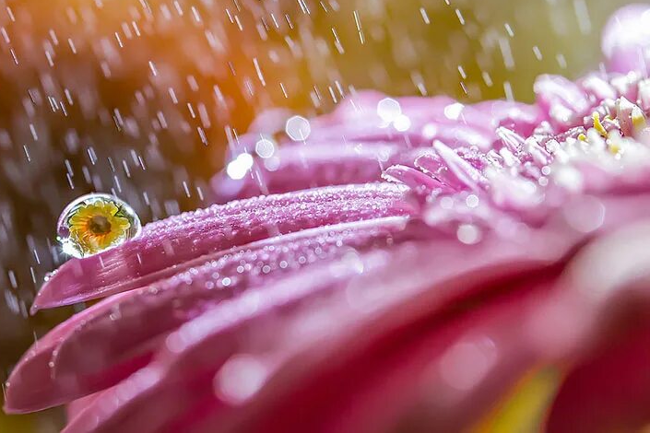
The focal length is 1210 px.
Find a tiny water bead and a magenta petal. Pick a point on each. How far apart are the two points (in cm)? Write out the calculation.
Tiny water bead: at (96, 225), depth ≈ 8.7 cm
Magenta petal: at (216, 236), depth ≈ 7.9 cm
Offset across the image ≈ 0.9 cm
Depth offset = 8.7 − 7.9 = 0.8 cm
Distance = √(offset across the image² + depth offset²) = √(0.9² + 0.8²) = 1.2 cm
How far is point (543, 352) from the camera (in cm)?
5.4
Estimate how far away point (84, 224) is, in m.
0.087
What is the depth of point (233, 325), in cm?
6.1
